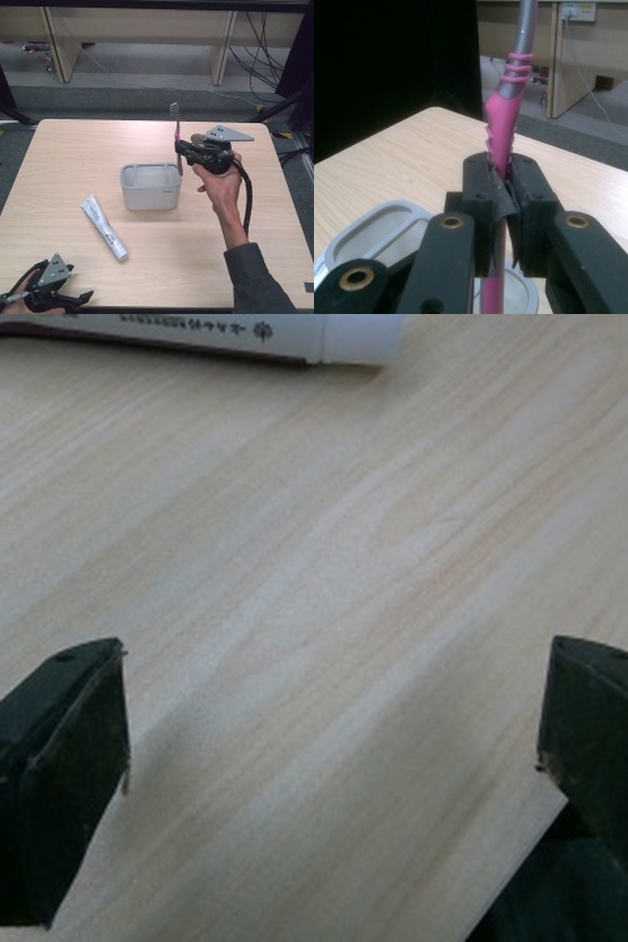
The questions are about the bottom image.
pixel (369,865) observed depth:
4.2 inches
pixel (294,417) observed depth:
6.0 inches
pixel (202,496) observed depth:
5.5 inches
camera distance difference pixel (249,369) vs pixel (445,728):
1.6 inches
d(pixel (369,865), pixel (294,417)):
4.4 inches
closest to lens, pixel (388,539) or pixel (498,801):
pixel (498,801)
